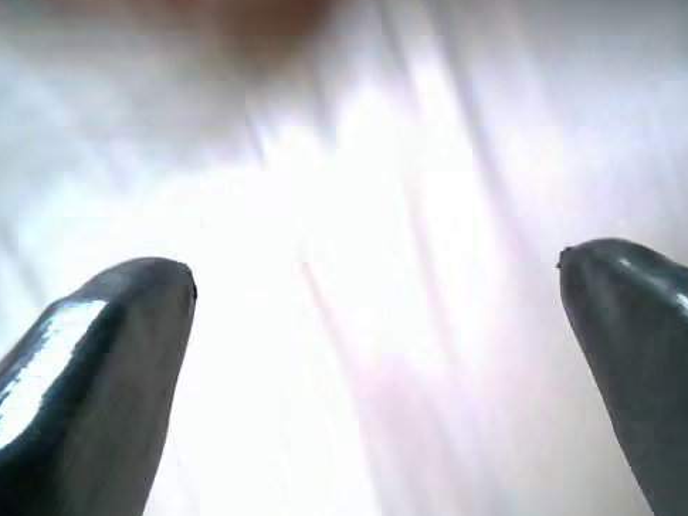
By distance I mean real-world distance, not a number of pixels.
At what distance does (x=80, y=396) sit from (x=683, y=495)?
2.89 inches

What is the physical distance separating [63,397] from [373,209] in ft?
0.848

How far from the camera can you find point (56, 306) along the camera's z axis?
0.076m

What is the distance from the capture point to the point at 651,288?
0.073 meters

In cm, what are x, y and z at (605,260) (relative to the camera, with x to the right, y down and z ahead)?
(4.1, 0.0, 8.6)

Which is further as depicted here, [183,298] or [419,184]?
[419,184]

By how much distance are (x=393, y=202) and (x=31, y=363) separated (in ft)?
0.854

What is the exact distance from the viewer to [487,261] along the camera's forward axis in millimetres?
263

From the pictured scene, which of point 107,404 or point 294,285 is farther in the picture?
point 294,285

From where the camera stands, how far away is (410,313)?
0.254 m

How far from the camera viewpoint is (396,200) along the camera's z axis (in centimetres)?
31.4

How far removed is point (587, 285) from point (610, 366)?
14mm

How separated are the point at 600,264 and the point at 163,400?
71 mm

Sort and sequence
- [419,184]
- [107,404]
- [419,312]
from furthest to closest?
[419,184], [419,312], [107,404]

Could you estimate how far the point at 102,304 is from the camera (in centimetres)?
7.3

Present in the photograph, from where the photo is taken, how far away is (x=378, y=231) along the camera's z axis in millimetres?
297

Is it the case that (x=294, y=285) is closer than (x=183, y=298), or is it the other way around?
(x=183, y=298)

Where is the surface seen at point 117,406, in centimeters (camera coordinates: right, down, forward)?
(-2.8, 1.8, 7.0)

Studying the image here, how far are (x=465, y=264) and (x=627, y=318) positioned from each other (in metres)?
0.186

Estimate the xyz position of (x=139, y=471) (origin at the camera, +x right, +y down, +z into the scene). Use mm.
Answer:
(-28, 29, 78)

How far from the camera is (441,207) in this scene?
303 millimetres

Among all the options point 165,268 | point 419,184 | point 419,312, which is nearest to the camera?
point 165,268

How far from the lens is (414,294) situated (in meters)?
0.260
